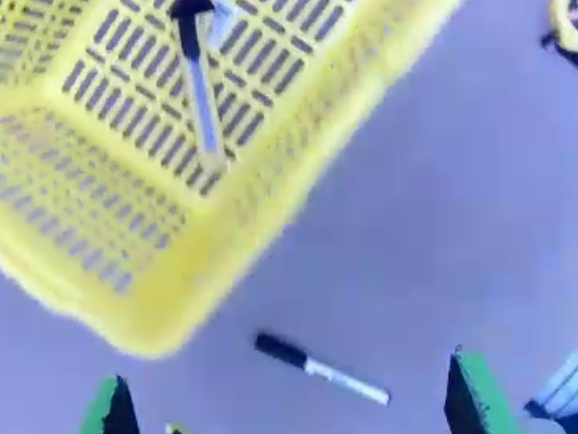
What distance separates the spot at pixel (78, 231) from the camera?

Roughly 354 mm.

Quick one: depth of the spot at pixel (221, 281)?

Roughly 297 mm.

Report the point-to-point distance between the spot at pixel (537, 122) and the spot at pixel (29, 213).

Roughly 400 mm.

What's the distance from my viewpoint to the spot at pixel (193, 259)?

Roughly 382 mm.

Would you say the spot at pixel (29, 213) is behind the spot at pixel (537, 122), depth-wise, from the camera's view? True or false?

False.

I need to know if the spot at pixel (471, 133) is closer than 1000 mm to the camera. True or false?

True.

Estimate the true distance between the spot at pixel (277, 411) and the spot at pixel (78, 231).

Roughly 279 mm.

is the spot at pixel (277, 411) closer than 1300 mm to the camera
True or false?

True.

